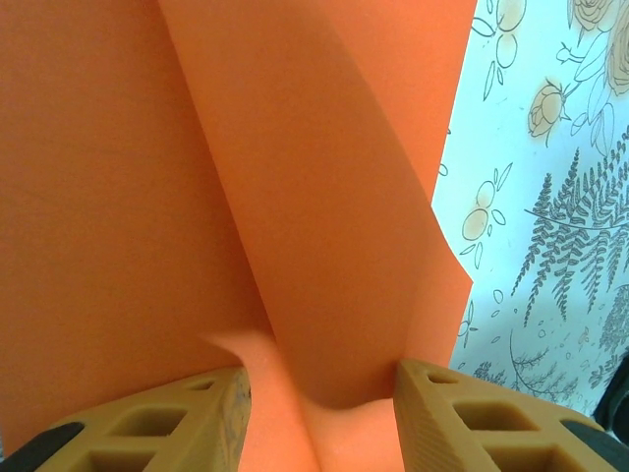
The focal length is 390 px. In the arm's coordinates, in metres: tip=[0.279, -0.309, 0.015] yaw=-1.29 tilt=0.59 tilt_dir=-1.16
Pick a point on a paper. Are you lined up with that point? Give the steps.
Paper: at (314, 197)
Where the gripper would land: (307, 369)
Offset right in the image ≈ 0.002 m
Offset up in the image ≈ 0.044 m
Image right, in the arm's axes = (cos(yaw), sin(yaw)) = (cos(-1.29), sin(-1.29)) = (0.277, -0.961)
Image up, in the arm's axes = (-sin(yaw), cos(yaw)) = (0.961, 0.277)
Move = offset right × image right + offset up × image up = 0.002 × (0.277, -0.961) + 0.044 × (0.961, 0.277) = (0.043, 0.010) m
Target = tip + move = (0.279, -0.309) + (0.043, 0.010) = (0.322, -0.299) m
Distance to move = √(0.043² + 0.010²) = 0.044 m
Lined up (within 0.02 m)? 0.044 ≥ 0.02, so no
